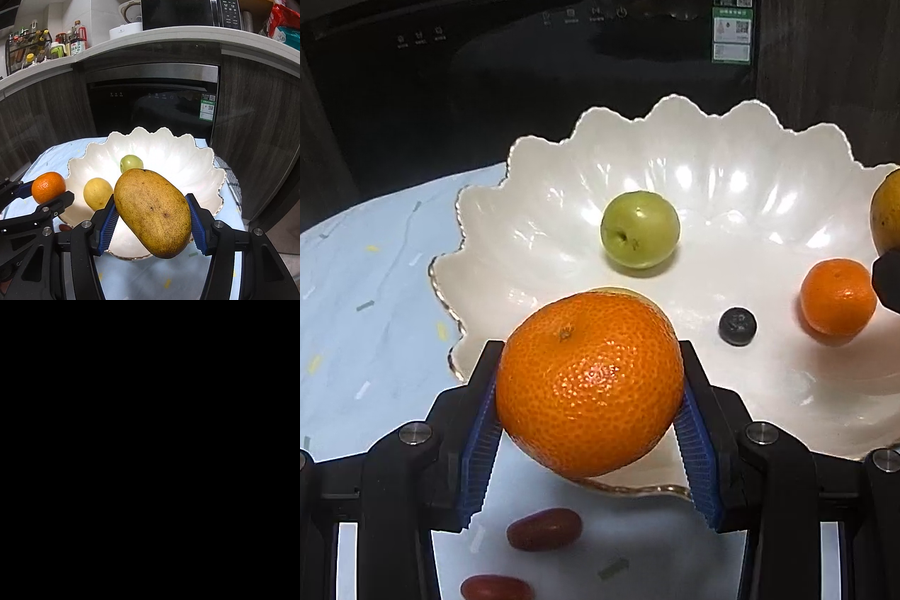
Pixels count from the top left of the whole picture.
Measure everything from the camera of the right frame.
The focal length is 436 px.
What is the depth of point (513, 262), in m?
0.26
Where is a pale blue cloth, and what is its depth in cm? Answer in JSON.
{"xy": [324, 327], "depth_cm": 26.6}
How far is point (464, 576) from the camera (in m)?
0.15
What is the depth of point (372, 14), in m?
0.44
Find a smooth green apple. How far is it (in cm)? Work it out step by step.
Pixel: (640, 229)
Opposite edges: (633, 191), (647, 271)
Size in the image = √((647 − 633)² + (271 − 191)²) = 81 px
True size ≈ 4.9 cm
Depth = focal length × true size ÷ size in the image = 436 × 4.9 ÷ 81 = 26.4 cm
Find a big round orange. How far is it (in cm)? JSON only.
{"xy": [590, 383], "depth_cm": 8.5}
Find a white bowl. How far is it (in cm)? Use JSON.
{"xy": [735, 184], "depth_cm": 30.7}
